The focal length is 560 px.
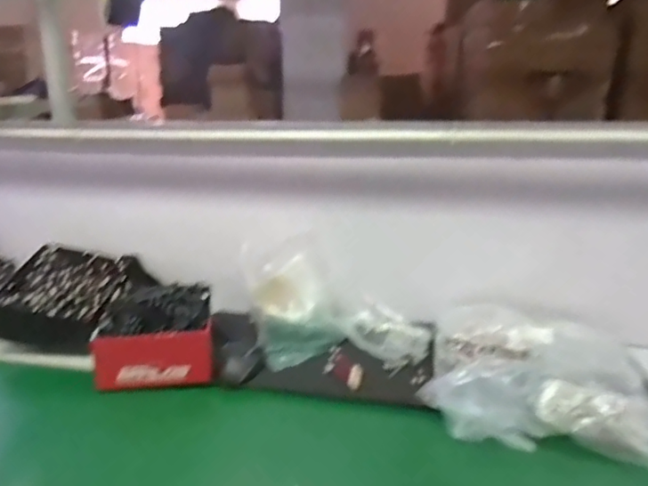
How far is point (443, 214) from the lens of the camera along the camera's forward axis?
125.6cm

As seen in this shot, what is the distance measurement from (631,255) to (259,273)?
30.92 inches

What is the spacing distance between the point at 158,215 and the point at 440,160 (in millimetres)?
654

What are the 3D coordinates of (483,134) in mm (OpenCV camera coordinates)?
(285, -195, 1055)

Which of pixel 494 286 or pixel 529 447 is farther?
pixel 494 286

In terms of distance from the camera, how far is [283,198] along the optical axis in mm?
1254

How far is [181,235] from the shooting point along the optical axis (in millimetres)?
1327

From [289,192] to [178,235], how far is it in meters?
0.301

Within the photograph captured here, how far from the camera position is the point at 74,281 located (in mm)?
1071

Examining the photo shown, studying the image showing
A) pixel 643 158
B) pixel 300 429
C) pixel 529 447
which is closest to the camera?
pixel 529 447

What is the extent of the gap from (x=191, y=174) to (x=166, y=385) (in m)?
0.514

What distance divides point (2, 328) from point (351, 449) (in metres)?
0.640

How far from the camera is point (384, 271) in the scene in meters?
1.390

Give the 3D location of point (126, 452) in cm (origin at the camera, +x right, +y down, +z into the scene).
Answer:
(-32.3, 34.4, 88.6)

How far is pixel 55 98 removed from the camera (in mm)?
1410

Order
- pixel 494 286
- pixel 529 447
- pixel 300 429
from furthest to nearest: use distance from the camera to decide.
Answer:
1. pixel 494 286
2. pixel 300 429
3. pixel 529 447

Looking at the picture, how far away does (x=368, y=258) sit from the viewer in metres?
1.359

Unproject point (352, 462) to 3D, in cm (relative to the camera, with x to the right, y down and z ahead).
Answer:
(4.4, 34.8, 89.7)

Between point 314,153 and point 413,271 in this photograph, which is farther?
point 413,271

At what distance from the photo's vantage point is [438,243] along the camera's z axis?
1.318 metres

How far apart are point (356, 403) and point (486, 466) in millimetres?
202

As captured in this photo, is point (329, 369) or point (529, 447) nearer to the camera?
point (529, 447)

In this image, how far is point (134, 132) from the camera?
1.214 meters
